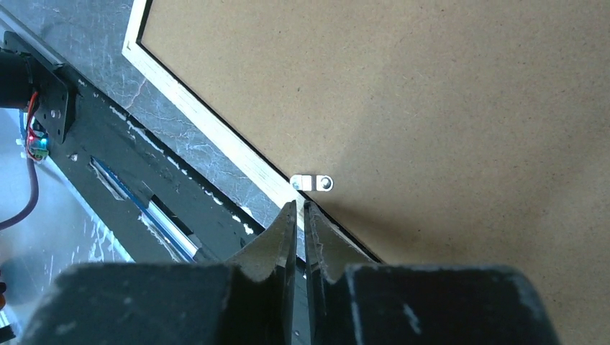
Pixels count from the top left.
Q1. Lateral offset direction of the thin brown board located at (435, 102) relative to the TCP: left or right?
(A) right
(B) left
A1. (A) right

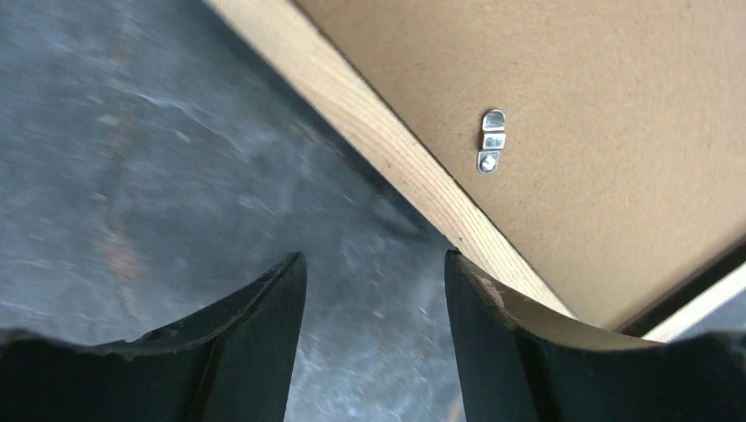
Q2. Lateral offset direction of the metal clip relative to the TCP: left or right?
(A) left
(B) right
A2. (B) right

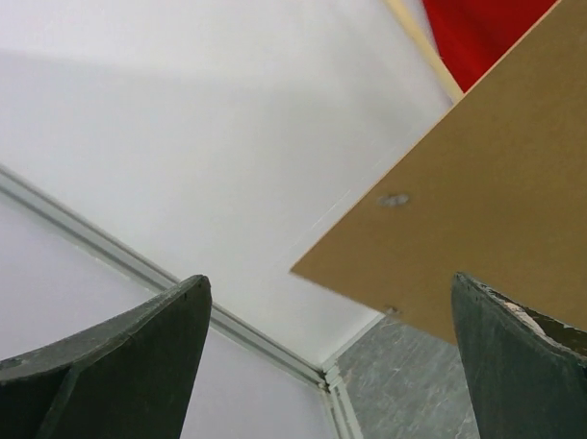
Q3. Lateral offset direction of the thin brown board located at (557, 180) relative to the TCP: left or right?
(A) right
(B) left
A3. (A) right

